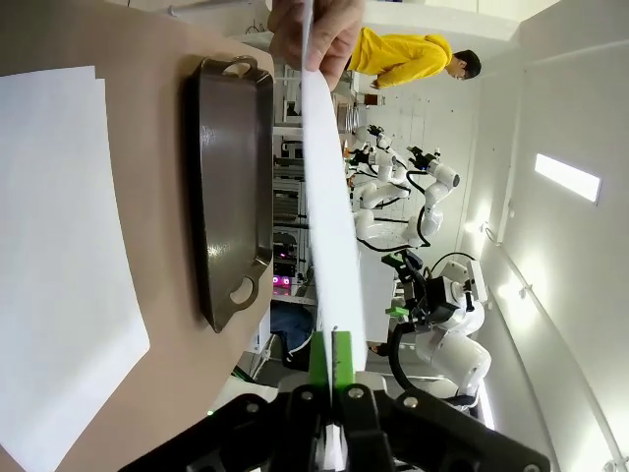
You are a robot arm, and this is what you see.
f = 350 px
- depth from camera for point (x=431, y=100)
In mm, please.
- approx. 4770 millimeters
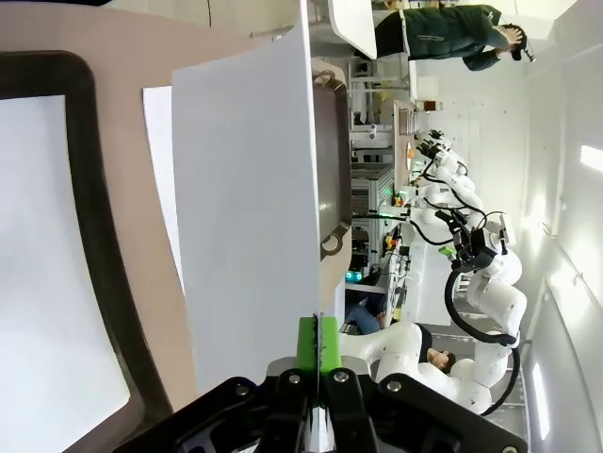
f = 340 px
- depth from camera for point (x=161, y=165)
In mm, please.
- approx. 335 millimeters
